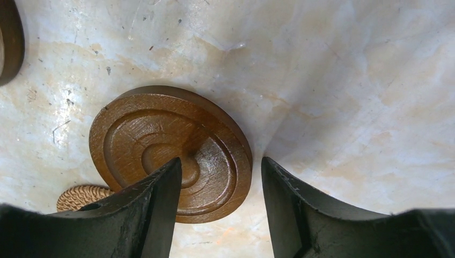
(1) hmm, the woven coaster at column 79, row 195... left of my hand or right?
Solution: Left.
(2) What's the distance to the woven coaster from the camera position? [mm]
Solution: About 196 millimetres.
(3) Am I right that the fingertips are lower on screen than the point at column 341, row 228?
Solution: No.
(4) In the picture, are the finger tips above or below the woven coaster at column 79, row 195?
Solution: Above.
